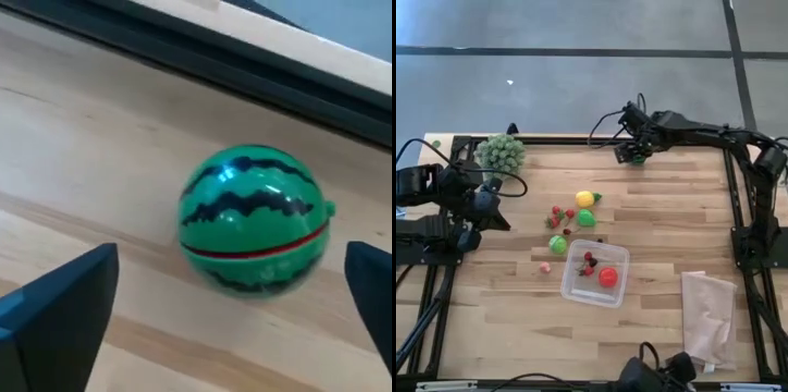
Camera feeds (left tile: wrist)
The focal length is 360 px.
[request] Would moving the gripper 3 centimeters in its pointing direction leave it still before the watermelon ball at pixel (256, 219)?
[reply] no
